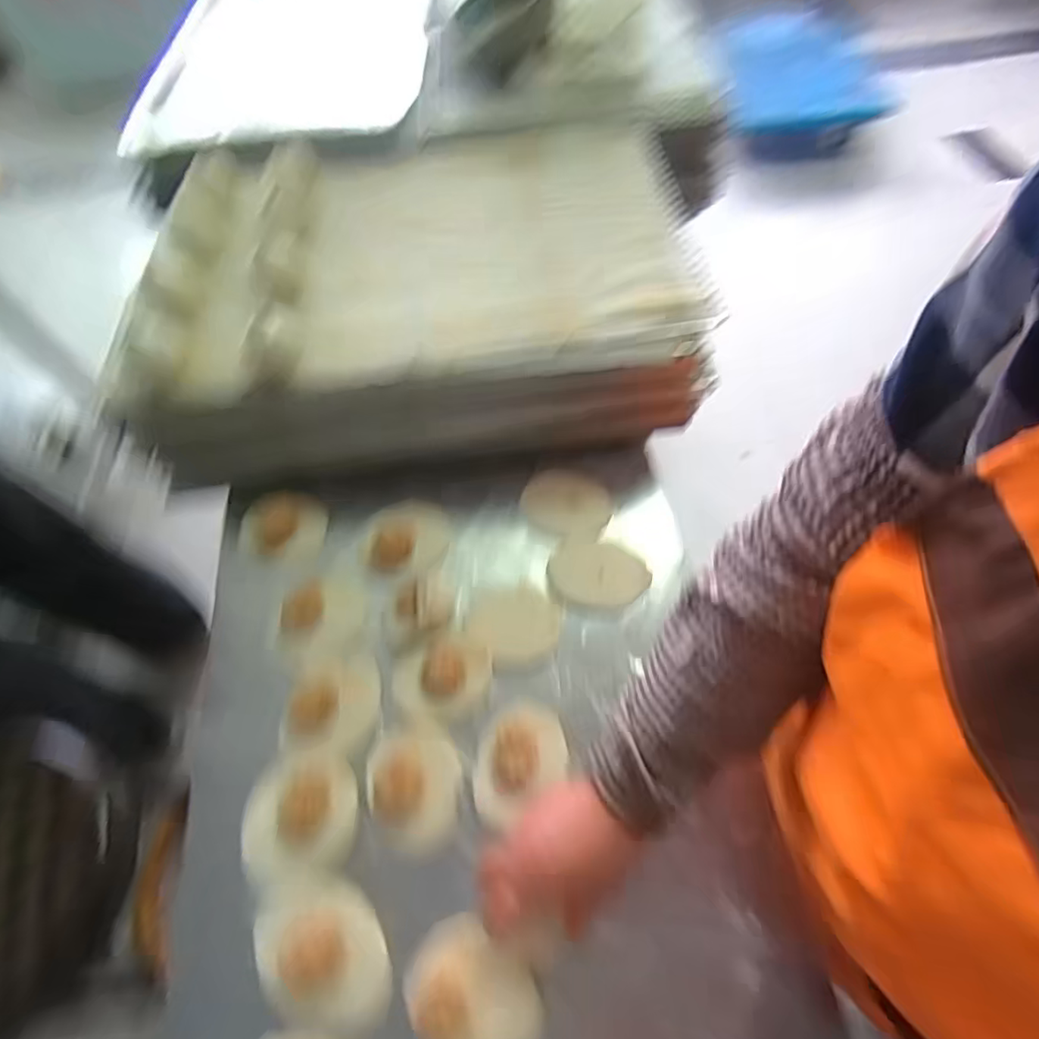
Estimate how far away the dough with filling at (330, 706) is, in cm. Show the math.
Opposite edges: (350, 654), (350, 759)
Real size ≈ 9.4 cm
Apparent size = 759 - 654 = 105 px
Focal length ≈ 570 px
Depth = focal length · real size / apparent size = 570 · 9.4 / 105 = 51.0 cm
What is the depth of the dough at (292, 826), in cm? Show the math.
Opposite edges: (299, 751), (299, 872)
Real size ≈ 10.0 cm
Apparent size = 872 - 751 = 121 px
Depth = focal length · real size / apparent size = 570 · 10.0 / 121 = 47.1 cm
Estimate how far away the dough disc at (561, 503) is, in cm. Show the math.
Opposite edges: (519, 505), (614, 505)
Real size ≈ 10.4 cm
Apparent size = 614 - 519 = 95 px
Depth = focal length · real size / apparent size = 570 · 10.4 / 95 = 62.4 cm
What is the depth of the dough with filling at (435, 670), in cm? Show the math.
Opposite edges: (391, 676), (492, 676)
Real size ≈ 9.3 cm
Apparent size = 492 - 391 = 101 px
Depth = focal length · real size / apparent size = 570 · 9.3 / 101 = 52.5 cm
